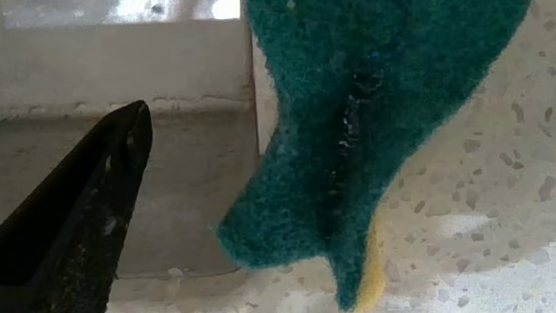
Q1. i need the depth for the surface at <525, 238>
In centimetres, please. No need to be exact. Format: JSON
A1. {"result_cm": 13}

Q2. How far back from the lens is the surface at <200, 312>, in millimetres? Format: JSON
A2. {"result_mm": 142}

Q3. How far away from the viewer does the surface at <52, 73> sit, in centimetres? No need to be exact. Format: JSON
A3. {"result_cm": 35}

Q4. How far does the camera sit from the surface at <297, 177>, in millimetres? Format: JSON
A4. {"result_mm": 111}

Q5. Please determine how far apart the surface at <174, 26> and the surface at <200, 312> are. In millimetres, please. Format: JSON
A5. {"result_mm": 230}

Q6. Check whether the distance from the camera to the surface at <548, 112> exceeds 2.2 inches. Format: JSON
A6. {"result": true}

